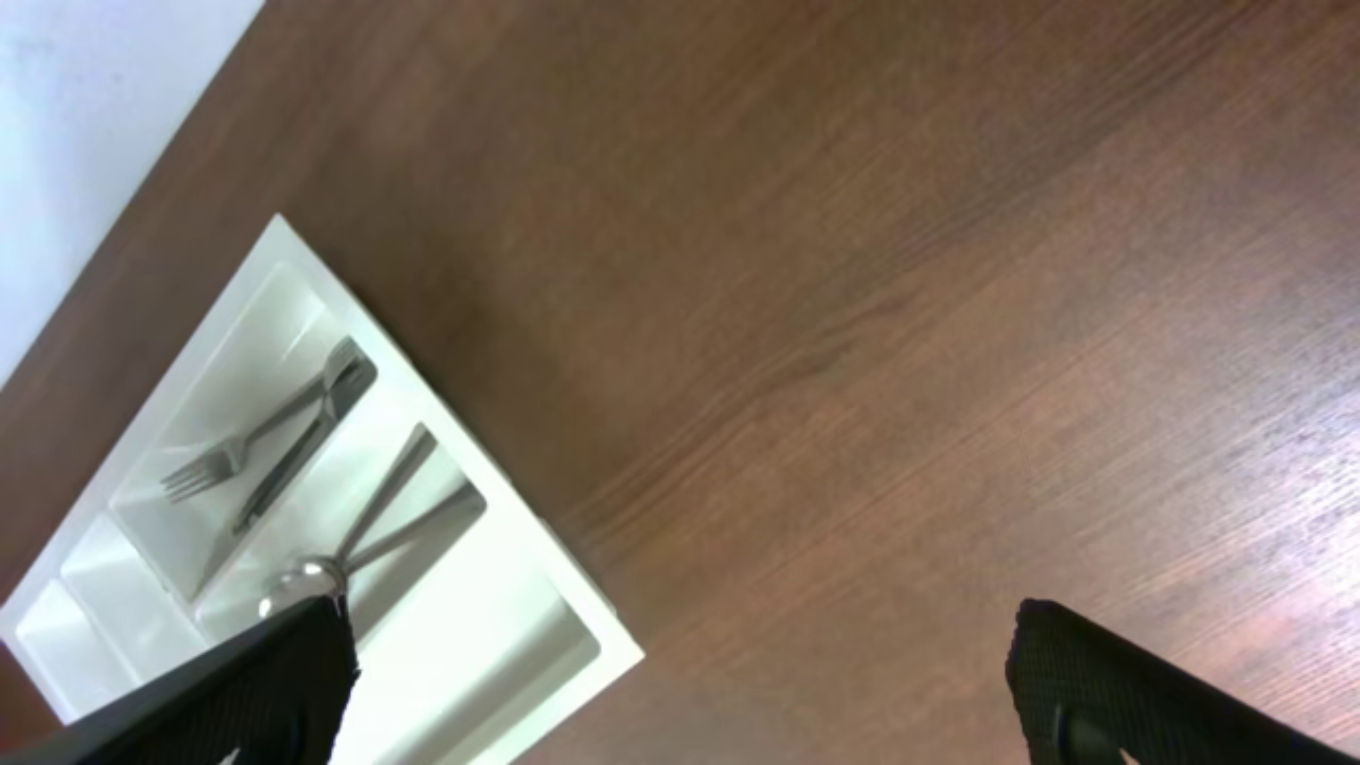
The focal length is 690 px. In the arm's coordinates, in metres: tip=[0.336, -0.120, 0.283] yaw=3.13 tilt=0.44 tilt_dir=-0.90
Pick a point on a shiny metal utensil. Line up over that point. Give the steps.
Shiny metal utensil: at (351, 372)
Spot straight below the gripper: (832, 400)
Error right in the image ~ -0.304 m
Error up in the image ~ 0.006 m
Image right, in the arm's axes = (cos(yaw), sin(yaw)) = (cos(3.13), sin(3.13)) = (-1.000, 0.012)
Image up, in the arm's axes = (-sin(yaw), cos(yaw)) = (-0.012, -1.000)
Move = error right * image right + error up * image up = -0.304 * (-1.000, 0.012) + 0.006 * (-0.012, -1.000) = (0.304, -0.010) m
New position = tip + move = (0.336, -0.120) + (0.304, -0.010) = (0.640, -0.130) m
Length of the move = sqrt(0.304**2 + (-0.010)**2) = 0.304 m
Lined up before moving (within 0.02 m)? 0.304 >= 0.02, so no
